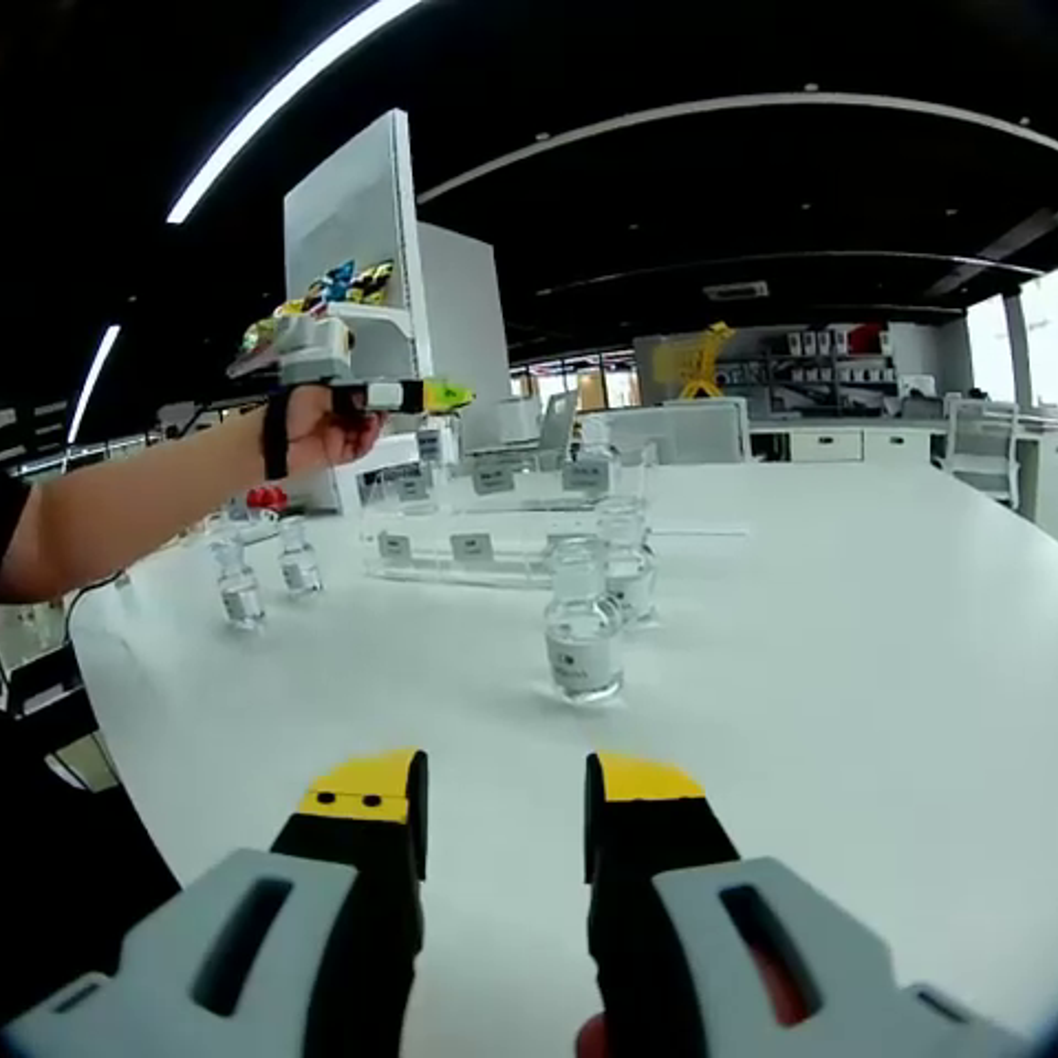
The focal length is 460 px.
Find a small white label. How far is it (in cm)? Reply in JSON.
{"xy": [585, 666], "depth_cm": 24.3}
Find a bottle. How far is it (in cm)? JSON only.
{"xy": [578, 622], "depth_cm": 24.4}
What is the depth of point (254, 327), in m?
1.32
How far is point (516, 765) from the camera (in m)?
0.21
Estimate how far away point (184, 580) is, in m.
0.66
